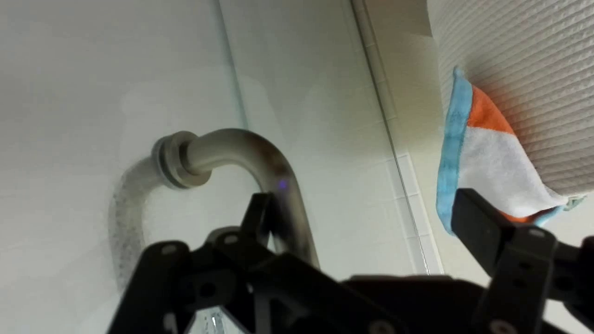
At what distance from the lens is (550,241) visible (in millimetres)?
112

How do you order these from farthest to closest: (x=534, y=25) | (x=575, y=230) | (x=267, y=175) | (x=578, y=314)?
(x=575, y=230) → (x=534, y=25) → (x=267, y=175) → (x=578, y=314)

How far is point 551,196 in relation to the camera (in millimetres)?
361

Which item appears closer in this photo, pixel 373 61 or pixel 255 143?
pixel 255 143

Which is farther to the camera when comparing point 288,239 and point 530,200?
point 530,200

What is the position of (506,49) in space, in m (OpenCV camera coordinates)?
(0.237, -0.136, 0.389)

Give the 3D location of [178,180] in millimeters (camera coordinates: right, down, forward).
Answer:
(-66, 7, 188)

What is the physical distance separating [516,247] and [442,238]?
889 mm

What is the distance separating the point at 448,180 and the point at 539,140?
0.339 ft

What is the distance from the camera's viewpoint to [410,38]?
932 mm

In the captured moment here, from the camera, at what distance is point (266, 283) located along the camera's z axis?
9.2cm

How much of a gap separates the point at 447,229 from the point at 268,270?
1.329 ft

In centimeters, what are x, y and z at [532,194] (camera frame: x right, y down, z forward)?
(25.1, 2.9, 36.6)

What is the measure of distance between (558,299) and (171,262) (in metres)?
0.128

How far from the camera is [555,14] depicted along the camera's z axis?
345mm

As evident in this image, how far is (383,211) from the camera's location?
37.18 inches

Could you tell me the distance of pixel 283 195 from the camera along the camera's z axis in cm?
15.5

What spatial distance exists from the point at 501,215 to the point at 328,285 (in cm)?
8.5

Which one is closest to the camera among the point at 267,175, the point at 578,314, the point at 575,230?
the point at 578,314

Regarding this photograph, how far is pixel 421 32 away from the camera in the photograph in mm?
919

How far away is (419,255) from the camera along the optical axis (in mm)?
941

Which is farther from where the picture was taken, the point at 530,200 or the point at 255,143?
the point at 530,200

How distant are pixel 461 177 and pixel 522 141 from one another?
0.076 m
